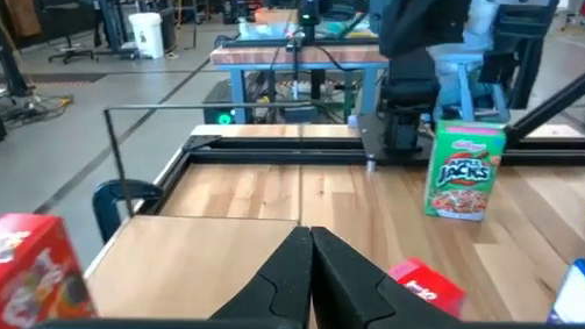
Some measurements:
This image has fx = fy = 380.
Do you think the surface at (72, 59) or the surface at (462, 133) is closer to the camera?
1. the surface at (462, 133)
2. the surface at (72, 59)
1
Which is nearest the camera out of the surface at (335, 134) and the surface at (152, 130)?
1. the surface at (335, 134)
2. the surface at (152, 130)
1
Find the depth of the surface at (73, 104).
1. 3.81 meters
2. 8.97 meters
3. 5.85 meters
1
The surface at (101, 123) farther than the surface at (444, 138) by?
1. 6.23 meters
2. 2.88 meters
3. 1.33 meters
2
